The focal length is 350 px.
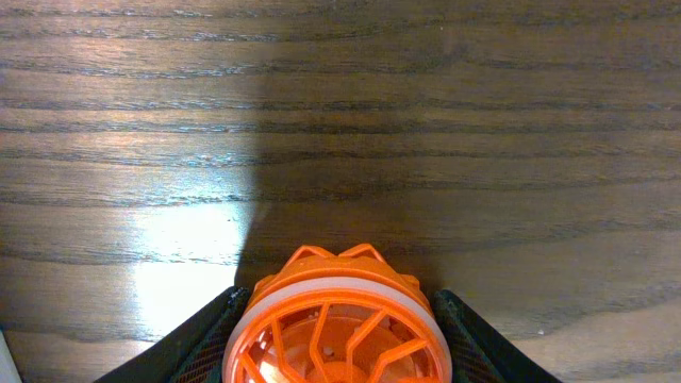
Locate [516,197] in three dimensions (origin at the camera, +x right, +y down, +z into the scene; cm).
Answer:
(4.6, 0.2, 8.8)

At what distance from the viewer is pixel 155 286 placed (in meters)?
0.097

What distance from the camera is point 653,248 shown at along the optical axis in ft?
0.302

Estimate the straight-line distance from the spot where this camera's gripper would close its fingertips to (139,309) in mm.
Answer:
57

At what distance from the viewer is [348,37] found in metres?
0.078

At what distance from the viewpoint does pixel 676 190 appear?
8.7cm

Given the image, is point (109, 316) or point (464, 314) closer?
point (464, 314)

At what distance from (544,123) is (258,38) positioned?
2.78 inches

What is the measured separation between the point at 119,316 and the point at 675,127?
0.155 m

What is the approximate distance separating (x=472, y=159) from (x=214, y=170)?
6.5cm

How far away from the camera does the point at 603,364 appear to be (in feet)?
0.339

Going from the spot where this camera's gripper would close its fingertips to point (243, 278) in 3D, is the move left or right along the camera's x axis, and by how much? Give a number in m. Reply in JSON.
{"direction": "left", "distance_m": 0.026}

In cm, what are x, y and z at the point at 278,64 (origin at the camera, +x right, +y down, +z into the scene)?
(-1.4, -2.9, 8.0)

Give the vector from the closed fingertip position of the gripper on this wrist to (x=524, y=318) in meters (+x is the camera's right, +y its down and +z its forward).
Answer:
(0.054, 0.002, 0.004)

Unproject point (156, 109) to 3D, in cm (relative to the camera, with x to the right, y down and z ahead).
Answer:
(-4.4, -2.0, 8.3)

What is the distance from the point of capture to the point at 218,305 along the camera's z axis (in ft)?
0.257

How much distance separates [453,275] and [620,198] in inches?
1.84

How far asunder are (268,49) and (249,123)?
18mm

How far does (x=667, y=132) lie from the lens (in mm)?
83

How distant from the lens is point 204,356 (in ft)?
0.216

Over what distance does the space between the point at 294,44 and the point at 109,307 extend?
0.091 m

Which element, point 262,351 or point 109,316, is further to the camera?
point 109,316

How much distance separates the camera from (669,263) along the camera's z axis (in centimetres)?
9.3

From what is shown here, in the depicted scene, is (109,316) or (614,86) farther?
(109,316)
